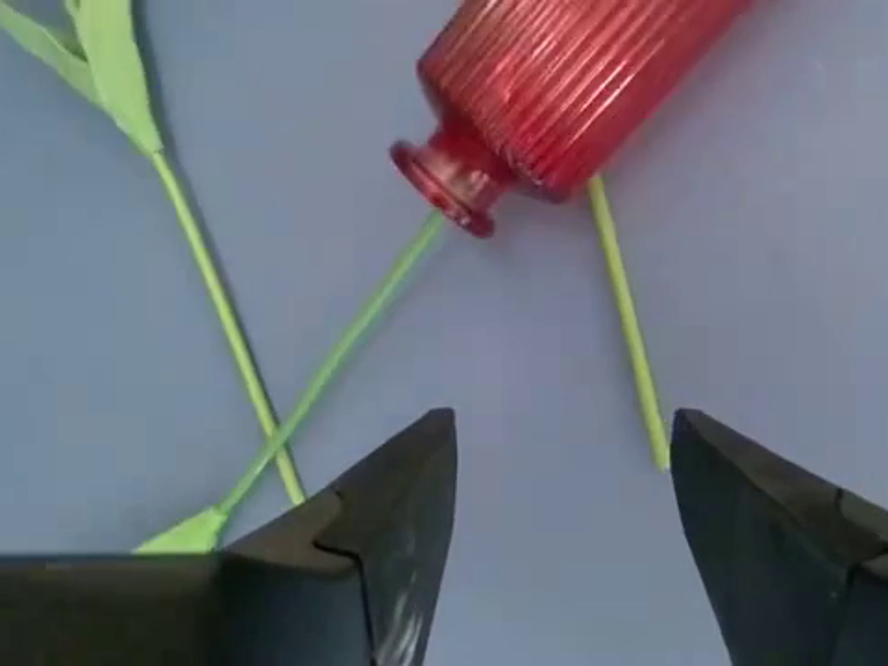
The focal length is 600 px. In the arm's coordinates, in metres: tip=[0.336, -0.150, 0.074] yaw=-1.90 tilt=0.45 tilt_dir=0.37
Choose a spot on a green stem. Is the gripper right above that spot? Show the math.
Green stem: at (642, 376)
Going straight down, the gripper lands at: (617, 393)
Offset right in the picture ≈ 0.007 m
Offset up in the picture ≈ 0.005 m
Picture right, in the arm's axes = (cos(yaw), sin(yaw)) = (cos(-1.90), sin(-1.90)) = (-0.323, -0.946)
Picture up, in the arm's axes = (-sin(yaw), cos(yaw)) = (0.946, -0.323)
Move = offset right × picture right + offset up × picture up = 0.007 × (-0.323, -0.946) + 0.005 × (0.946, -0.323) = (0.002, -0.008) m
Target = tip + move = (0.336, -0.150) + (0.002, -0.008) = (0.338, -0.158) m
Length of the move = √(0.002² + (-0.008)²) = 0.008 m
Lined up (within 0.02 m)? 0.008 < 0.02, so yes
